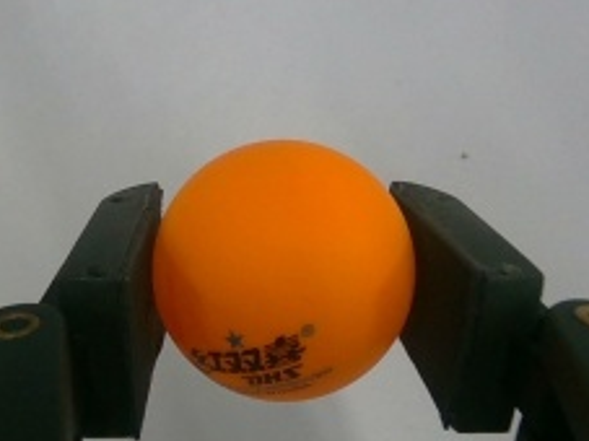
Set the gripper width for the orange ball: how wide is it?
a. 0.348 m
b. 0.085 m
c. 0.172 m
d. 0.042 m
d

